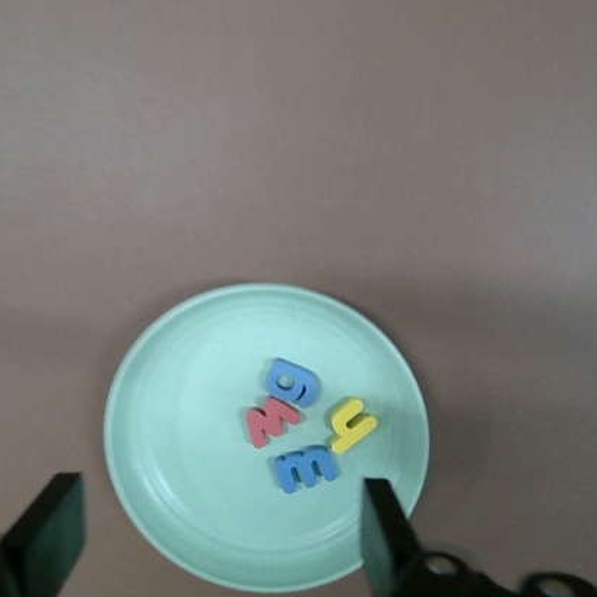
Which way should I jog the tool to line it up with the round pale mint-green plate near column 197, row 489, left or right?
Left
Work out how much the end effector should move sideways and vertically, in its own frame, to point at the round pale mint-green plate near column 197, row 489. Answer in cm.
3.1 centimeters left, then 8.5 centimeters down
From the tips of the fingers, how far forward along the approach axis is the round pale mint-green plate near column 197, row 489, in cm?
21.0 centimeters
